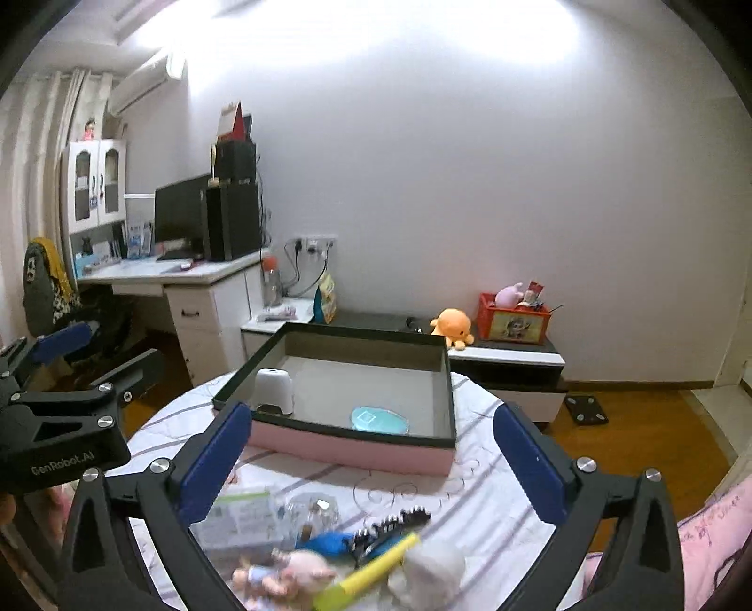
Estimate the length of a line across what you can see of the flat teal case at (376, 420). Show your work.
Physical size ≈ 6.5 cm
Edges: (350, 417), (408, 424)
Apparent size = √((408 − 350)² + (424 − 417)²) = 58 px
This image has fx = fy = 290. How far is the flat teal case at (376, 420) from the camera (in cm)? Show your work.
Distance from the camera = focal length × physical size / apparent size = 290 × 6.5 / 58 = 32.5 cm
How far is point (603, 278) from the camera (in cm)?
118.5
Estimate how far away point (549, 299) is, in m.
1.30
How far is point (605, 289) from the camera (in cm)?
120.3
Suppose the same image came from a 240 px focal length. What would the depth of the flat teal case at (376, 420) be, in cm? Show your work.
Distance from the camera = focal length × physical size / apparent size = 240 × 6.5 / 58 = 26.9 cm
